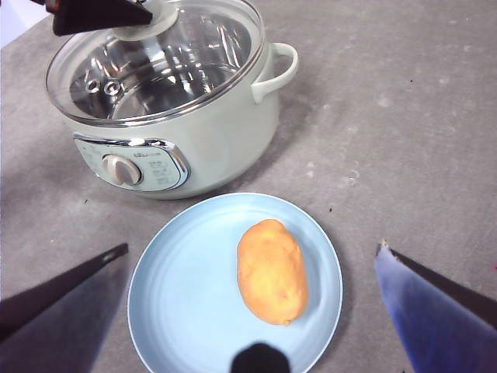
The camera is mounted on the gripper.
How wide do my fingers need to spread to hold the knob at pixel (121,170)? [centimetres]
3.7 centimetres
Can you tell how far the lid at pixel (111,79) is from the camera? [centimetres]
44.6 centimetres
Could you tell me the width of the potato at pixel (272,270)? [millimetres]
59 millimetres
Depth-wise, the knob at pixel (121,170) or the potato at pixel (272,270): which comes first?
The potato
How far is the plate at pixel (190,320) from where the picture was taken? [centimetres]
33.1 centimetres
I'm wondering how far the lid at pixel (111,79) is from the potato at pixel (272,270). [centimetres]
32.3 centimetres
